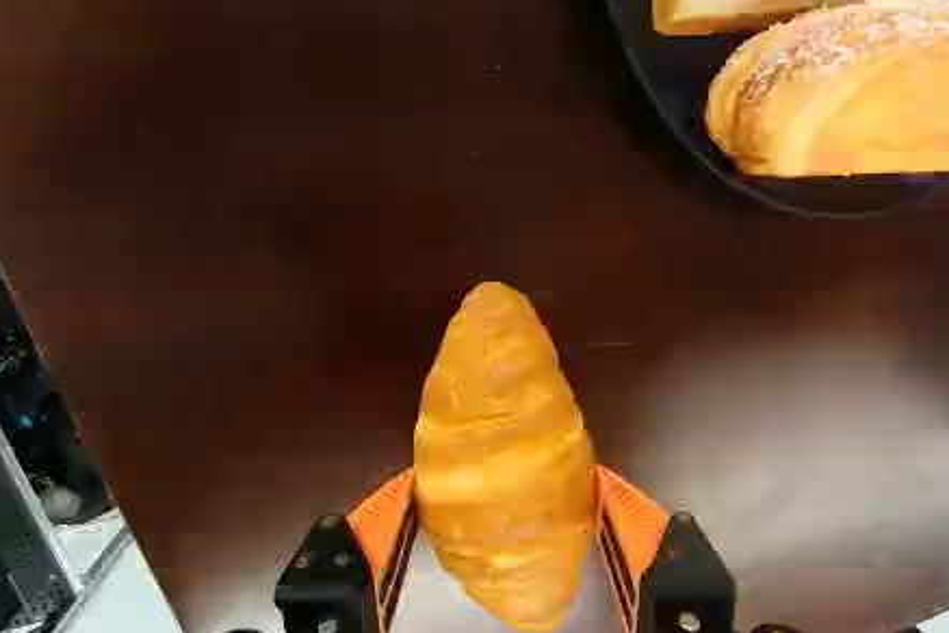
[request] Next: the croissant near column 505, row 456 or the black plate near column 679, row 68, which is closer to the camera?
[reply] The croissant.
